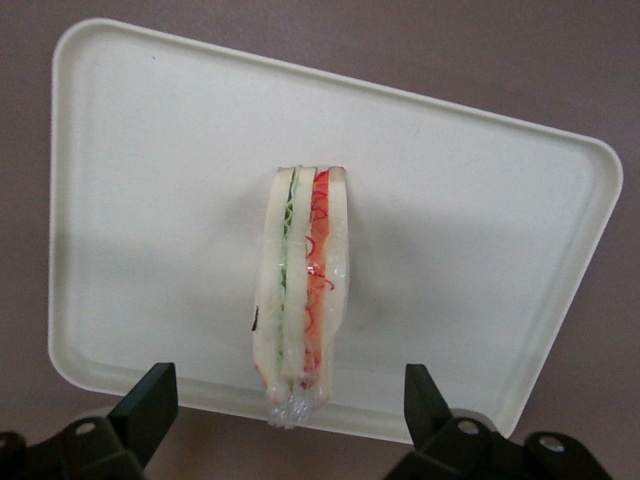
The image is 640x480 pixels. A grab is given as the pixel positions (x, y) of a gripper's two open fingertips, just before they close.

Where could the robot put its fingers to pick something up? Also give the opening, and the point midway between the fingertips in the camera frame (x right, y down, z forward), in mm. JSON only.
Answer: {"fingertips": [[238, 295], [362, 305]], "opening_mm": 74, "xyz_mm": [-13, 33, 232]}

